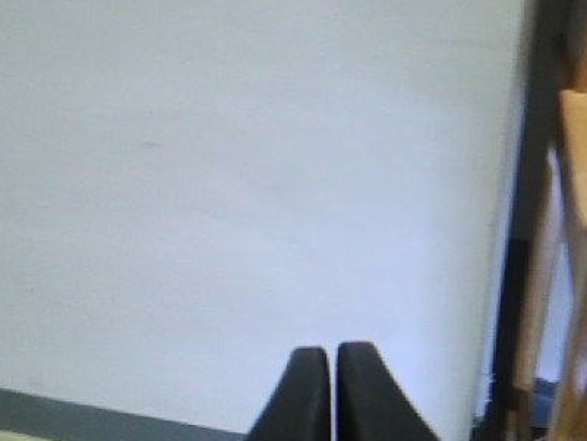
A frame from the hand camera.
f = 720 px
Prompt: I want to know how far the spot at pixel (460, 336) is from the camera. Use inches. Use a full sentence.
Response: In this image, the depth of the spot at pixel (460, 336) is roughly 38.7 inches.

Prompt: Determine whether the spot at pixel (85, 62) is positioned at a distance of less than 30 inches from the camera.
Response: Nope

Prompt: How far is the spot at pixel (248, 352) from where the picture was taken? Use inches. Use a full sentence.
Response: The z-distance from the camera to the spot at pixel (248, 352) is 43.1 inches.

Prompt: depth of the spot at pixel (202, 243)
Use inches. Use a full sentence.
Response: From the look of it, the spot at pixel (202, 243) is 40.1 inches from the camera.

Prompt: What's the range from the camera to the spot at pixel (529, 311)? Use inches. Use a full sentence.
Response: The spot at pixel (529, 311) appears at a camera distance of 46.3 inches.

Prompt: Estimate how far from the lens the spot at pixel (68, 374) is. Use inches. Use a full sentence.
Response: The spot at pixel (68, 374) has a depth from the camera of 48.8 inches.

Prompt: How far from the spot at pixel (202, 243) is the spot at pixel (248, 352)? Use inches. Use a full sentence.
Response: The Euclidean distance from the spot at pixel (248, 352) to the spot at pixel (202, 243) measures 7.5 inches.

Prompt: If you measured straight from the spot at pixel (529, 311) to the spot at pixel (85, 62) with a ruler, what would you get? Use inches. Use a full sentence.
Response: The real-world distance between the spot at pixel (529, 311) and the spot at pixel (85, 62) is approximately 30.5 inches.

